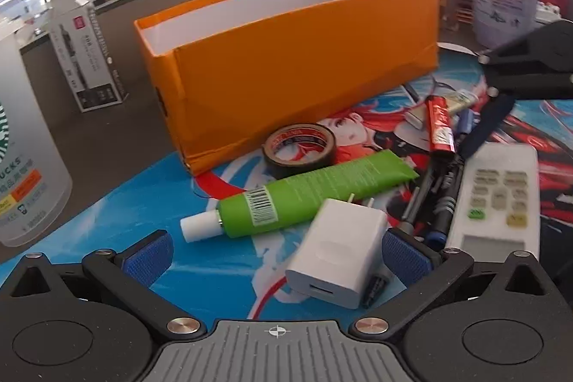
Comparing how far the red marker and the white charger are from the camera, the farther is the red marker.
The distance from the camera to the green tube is 20.1 centimetres.
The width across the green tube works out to 3.1 centimetres.
